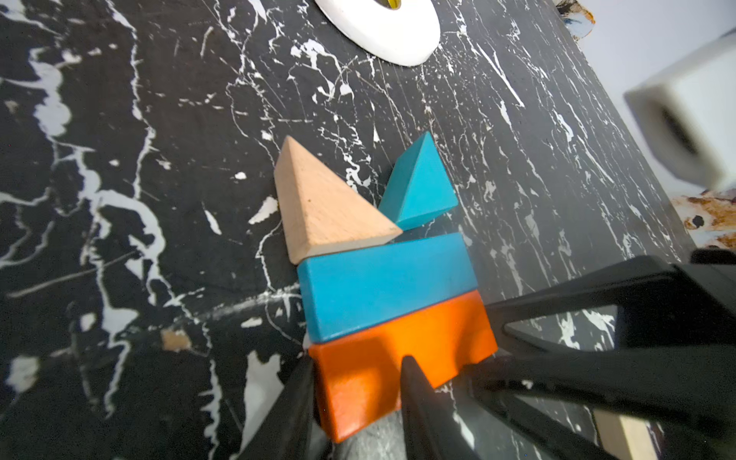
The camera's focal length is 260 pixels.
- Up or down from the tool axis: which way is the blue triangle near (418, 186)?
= up
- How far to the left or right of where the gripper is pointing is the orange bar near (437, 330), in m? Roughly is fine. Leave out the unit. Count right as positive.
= 0.03
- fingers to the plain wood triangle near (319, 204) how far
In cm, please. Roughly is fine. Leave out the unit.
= 6
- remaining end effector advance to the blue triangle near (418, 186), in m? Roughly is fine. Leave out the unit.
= 0.05
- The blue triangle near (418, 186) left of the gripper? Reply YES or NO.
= NO
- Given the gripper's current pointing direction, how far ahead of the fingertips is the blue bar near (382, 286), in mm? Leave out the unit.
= 23
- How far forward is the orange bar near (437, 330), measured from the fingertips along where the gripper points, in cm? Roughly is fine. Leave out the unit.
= 2
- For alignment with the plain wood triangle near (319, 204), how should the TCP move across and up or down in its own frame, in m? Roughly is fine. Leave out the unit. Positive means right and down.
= [-0.01, -0.05]
